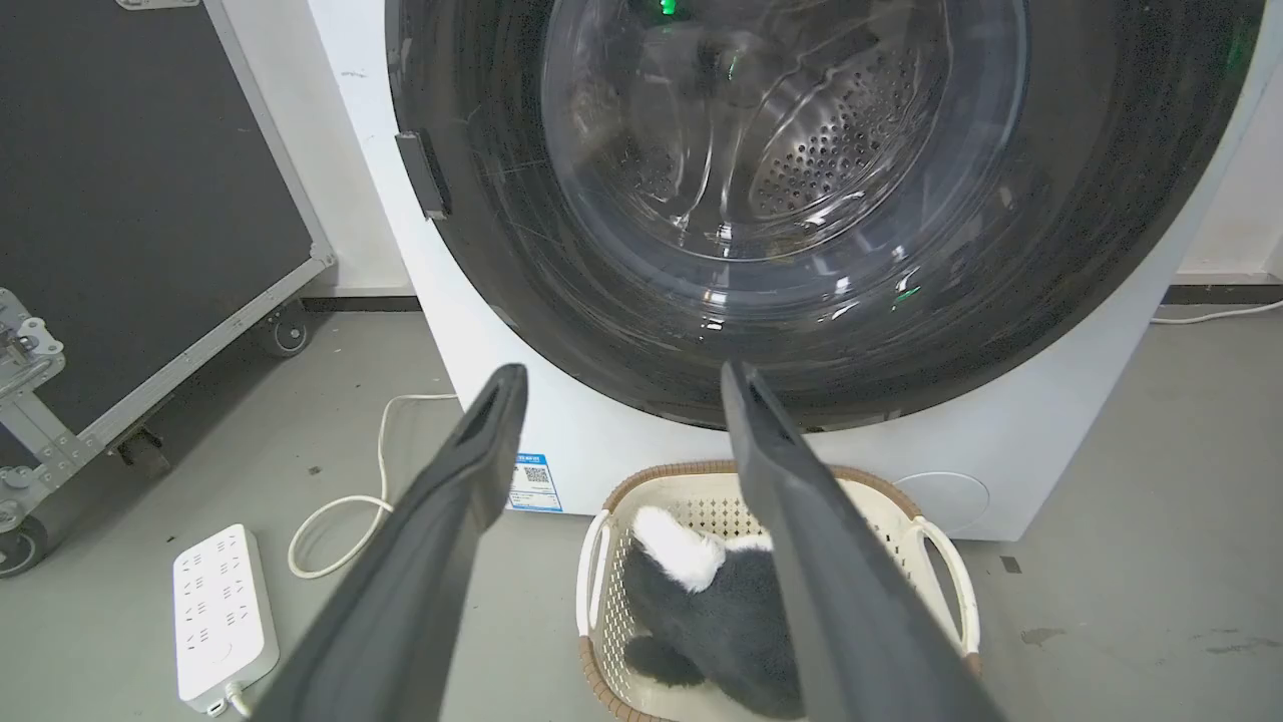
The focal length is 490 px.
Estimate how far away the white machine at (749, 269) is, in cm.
38.1
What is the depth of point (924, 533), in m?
0.43
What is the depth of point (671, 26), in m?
0.32
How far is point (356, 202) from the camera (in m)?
1.04
